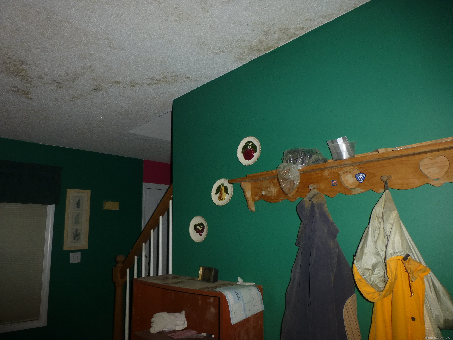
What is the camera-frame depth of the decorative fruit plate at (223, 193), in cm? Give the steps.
Edge pixels: (222, 178), (222, 205)
Physical size across the line of sight ≈ 16.7 cm
Size in the image = 205 - 178 = 27 px
Focal length ≈ 310 px
Distance = focal length * physical size / size in the image = 310 * 16.7 / 27 = 191.7 cm
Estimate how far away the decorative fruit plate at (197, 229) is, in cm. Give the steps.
Edge pixels: (198, 215), (198, 242)
Physical size across the line of sight ≈ 17.4 cm
Size in the image = 242 - 215 = 27 px
Distance = focal length * physical size / size in the image = 310 * 17.4 / 27 = 199.8 cm
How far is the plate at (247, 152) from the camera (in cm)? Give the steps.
Edge pixels: (249, 136), (249, 165)
Physical size across the line of sight ≈ 16.8 cm
Size in the image = 165 - 136 = 29 px
Distance = focal length * physical size / size in the image = 310 * 16.8 / 29 = 179.6 cm
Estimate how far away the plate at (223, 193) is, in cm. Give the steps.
Edge pixels: (221, 178), (221, 205)
Physical size across the line of sight ≈ 16.7 cm
Size in the image = 205 - 178 = 27 px
Distance = focal length * physical size / size in the image = 310 * 16.7 / 27 = 191.7 cm
